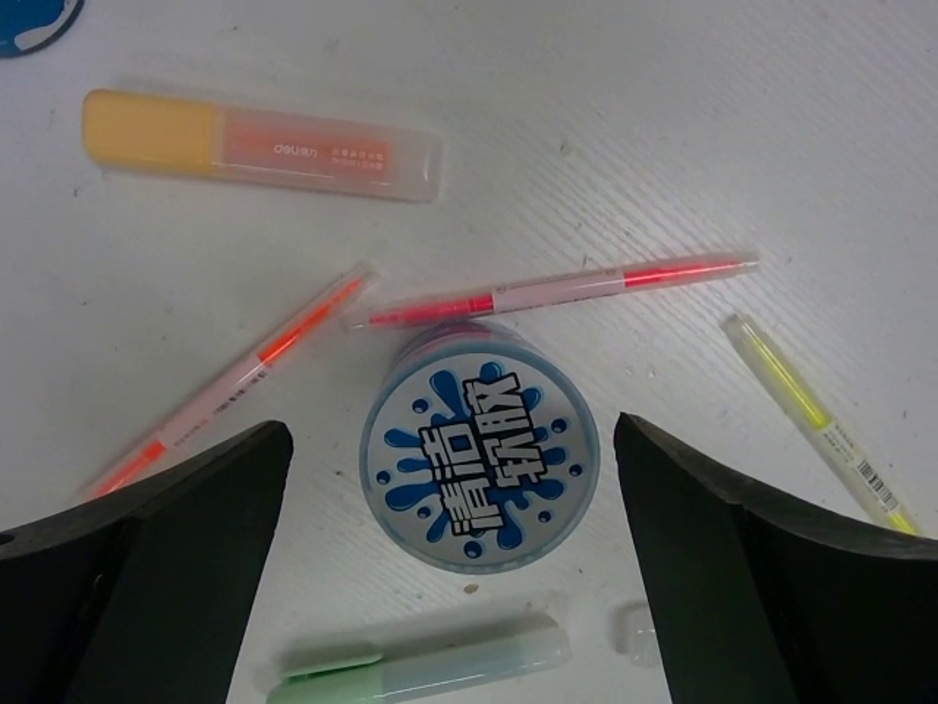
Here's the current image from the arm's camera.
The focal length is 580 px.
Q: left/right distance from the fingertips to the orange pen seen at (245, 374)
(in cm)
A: Approximately 7.7 centimeters left.
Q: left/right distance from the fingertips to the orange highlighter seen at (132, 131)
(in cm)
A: Approximately 10.5 centimeters left.
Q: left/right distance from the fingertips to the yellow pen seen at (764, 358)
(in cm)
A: Approximately 11.9 centimeters right.
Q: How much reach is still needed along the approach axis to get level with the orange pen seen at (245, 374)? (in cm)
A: 5.0 centimeters from the fingertips.
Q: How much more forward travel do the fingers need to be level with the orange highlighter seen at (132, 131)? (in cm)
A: 9.6 centimeters more.
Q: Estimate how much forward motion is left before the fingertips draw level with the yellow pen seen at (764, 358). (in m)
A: 0.061 meters.
